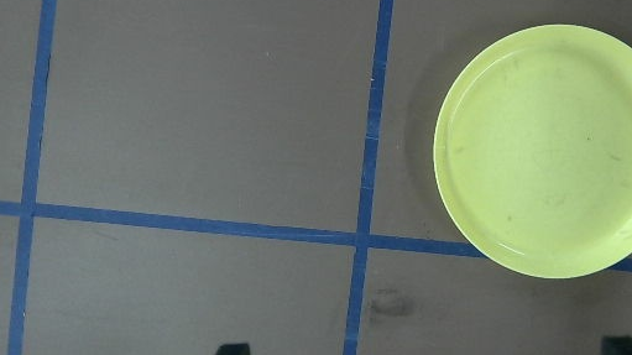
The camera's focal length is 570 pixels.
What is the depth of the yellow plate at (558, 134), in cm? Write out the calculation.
Actual size ≈ 18.4 cm
Opposite edges: (557, 25), (557, 277)
Size in pixels = 277 − 25 = 252 px
Distance from the camera = focal length × actual size ÷ size in pixels = 570 × 18.4 ÷ 252 = 41.6 cm
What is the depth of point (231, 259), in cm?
42.1
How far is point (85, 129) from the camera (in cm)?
41.2
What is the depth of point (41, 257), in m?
0.41
